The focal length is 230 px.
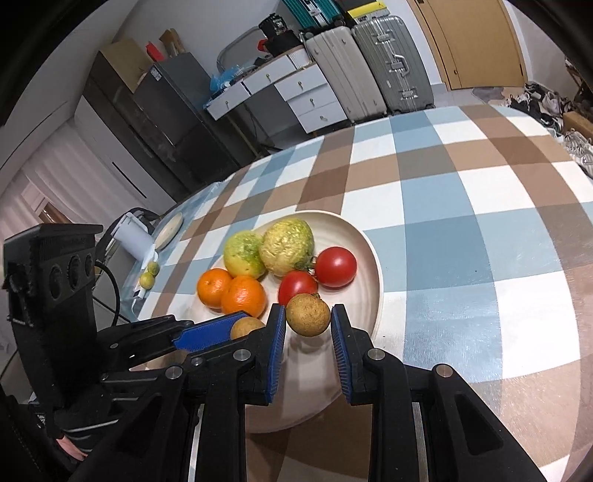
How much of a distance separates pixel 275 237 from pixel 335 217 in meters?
0.055

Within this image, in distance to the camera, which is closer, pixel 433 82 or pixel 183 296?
pixel 183 296

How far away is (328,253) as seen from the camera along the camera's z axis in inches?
6.61

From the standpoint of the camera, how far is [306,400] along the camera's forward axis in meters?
0.130

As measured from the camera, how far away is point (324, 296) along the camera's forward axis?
17.9 centimetres

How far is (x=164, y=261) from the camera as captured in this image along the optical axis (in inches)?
28.12

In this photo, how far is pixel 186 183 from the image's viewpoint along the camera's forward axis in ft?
8.232

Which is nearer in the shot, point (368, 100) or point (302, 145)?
point (302, 145)

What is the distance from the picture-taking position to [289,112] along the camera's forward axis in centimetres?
190.7

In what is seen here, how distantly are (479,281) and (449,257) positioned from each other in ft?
0.104

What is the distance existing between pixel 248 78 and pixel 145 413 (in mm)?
1918

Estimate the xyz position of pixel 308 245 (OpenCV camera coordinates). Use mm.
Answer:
(1, -10, 188)

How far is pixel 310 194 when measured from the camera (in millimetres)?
293

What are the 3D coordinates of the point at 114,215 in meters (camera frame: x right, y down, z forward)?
(-2.879, -0.613, 2.453)

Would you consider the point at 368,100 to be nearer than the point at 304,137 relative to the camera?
Yes

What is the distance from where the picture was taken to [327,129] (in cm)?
165.0

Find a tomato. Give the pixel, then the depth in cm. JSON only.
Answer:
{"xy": [296, 286], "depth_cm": 16.8}

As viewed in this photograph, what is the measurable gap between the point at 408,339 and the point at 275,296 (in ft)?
0.403
